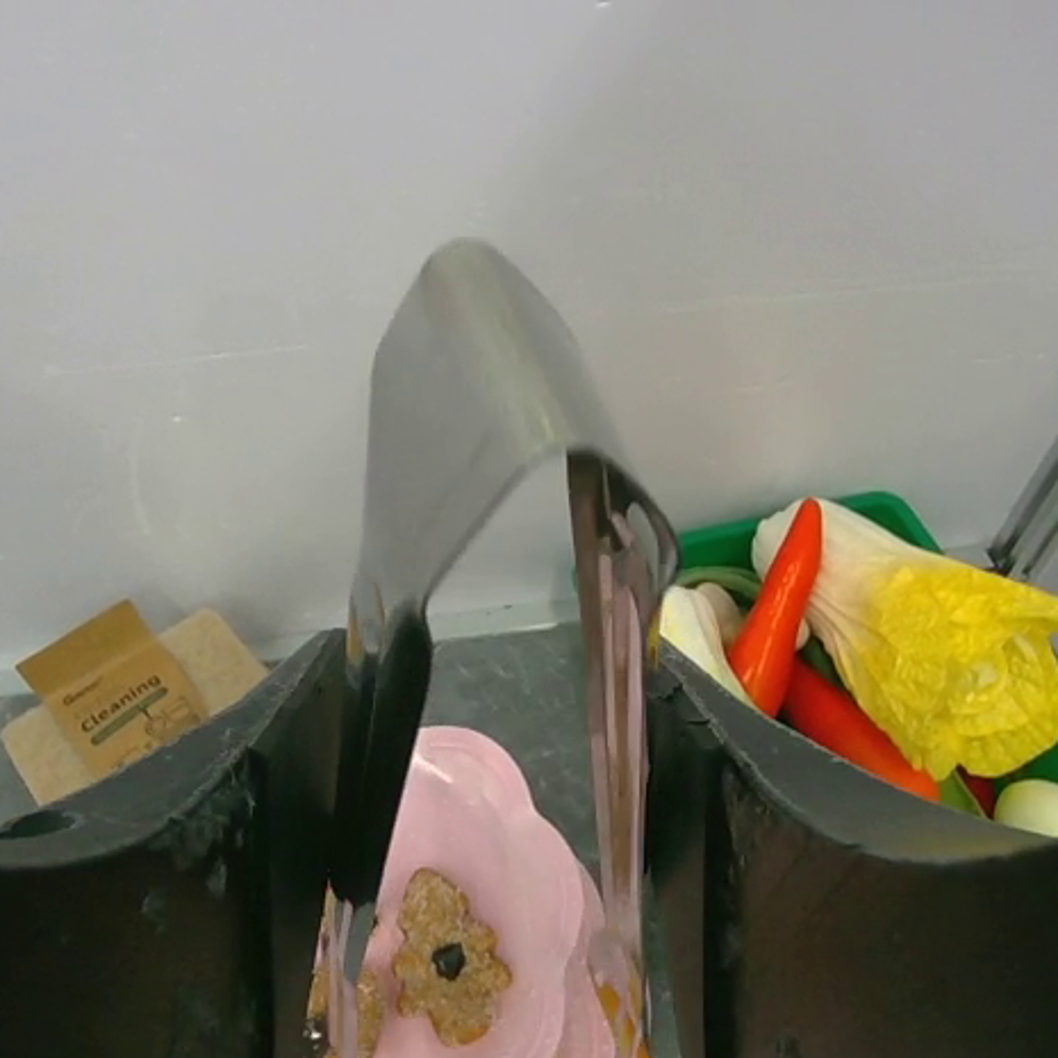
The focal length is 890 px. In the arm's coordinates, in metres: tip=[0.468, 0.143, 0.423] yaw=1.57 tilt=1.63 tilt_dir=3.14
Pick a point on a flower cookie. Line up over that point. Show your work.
Flower cookie: at (449, 972)
Going straight down, the gripper lands at: (513, 1008)
Error right in the image ~ -0.021 m
Error up in the image ~ 0.010 m
Image right, in the arm's axes = (cos(yaw), sin(yaw)) = (cos(1.57), sin(1.57)) = (0.001, 1.000)
Image up, in the arm's axes = (-sin(yaw), cos(yaw)) = (-1.000, 0.001)
Move = error right * image right + error up * image up = -0.021 * (0.001, 1.000) + 0.010 * (-1.000, 0.001) = (-0.010, -0.021) m
New position = tip + move = (0.468, 0.143) + (-0.010, -0.021) = (0.458, 0.122) m
Distance to move = sqrt((-0.010)**2 + (-0.021)**2) = 0.023 m
Lined up before moving (within 0.02 m)? 0.023 >= 0.02, so no
